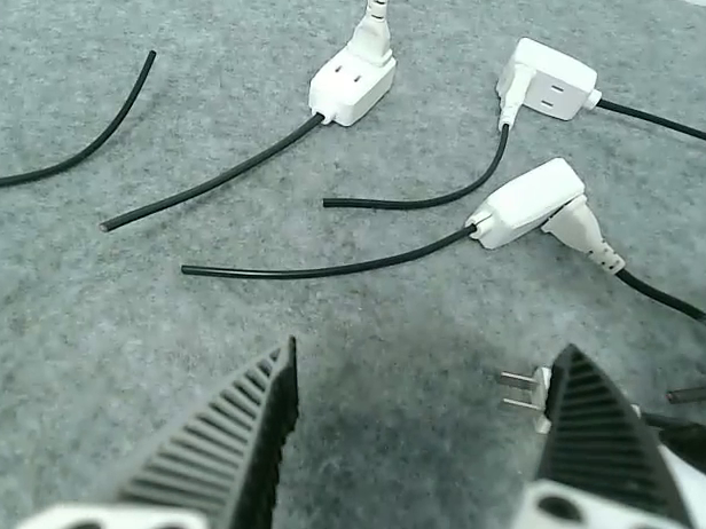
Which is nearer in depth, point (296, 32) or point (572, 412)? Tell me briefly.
Comparing point (296, 32) with point (572, 412), the nearer to the camera is point (572, 412).
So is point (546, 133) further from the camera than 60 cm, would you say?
no
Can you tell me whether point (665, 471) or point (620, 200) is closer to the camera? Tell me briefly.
Looking at point (665, 471) and point (620, 200), what sits nearer the lens is point (665, 471).
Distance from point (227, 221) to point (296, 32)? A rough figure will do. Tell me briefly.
Point (296, 32) and point (227, 221) are 12 cm apart.
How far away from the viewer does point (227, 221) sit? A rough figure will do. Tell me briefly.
The camera sees point (227, 221) at a depth of 20 cm.
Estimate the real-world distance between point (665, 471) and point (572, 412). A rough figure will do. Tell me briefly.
The distance separating point (665, 471) and point (572, 412) is roughly 2 cm.
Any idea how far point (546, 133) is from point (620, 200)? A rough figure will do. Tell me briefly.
Measured in 3D, the distance from point (546, 133) to point (620, 200) is 5 cm.
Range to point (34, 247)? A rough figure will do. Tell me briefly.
From the lens, point (34, 247) is about 18 cm away.
